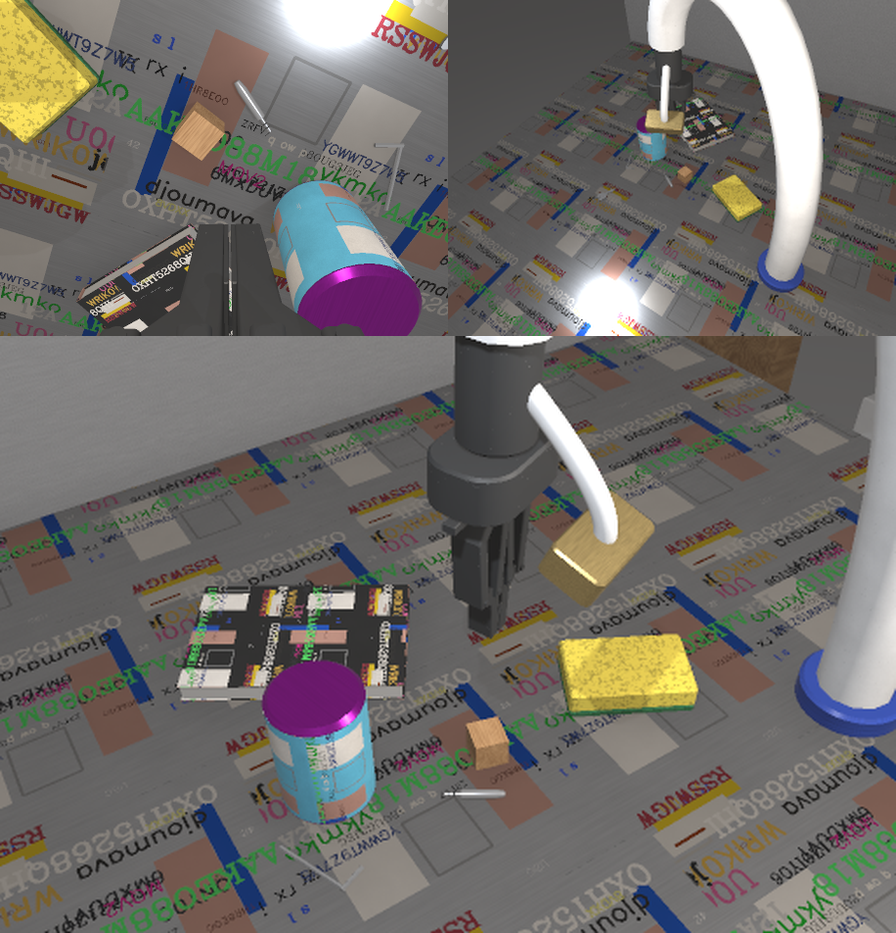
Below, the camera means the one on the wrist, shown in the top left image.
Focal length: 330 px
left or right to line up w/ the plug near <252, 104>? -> right
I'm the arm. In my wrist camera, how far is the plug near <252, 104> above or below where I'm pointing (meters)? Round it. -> 0.01 up
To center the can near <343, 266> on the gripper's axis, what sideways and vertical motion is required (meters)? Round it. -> 0.06 to the right / 0.06 down
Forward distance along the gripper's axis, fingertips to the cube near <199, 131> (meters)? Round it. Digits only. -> 0.14
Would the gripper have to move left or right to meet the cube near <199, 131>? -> left
